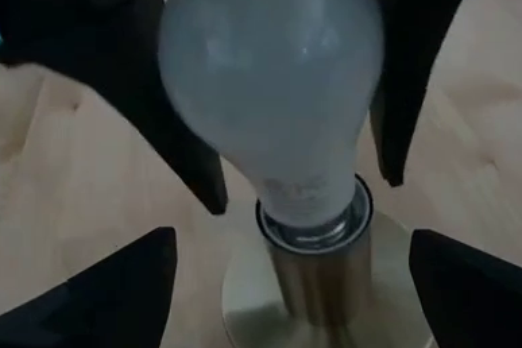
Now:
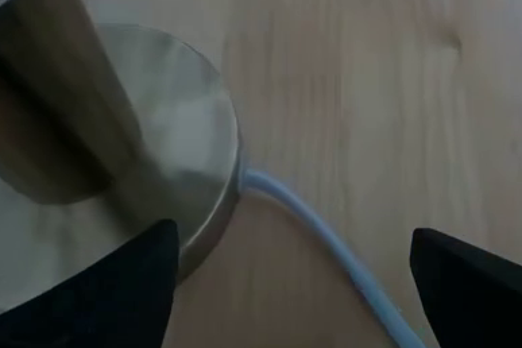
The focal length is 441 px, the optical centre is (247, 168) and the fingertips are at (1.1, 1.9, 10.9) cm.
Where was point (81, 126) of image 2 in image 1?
[351, 287]
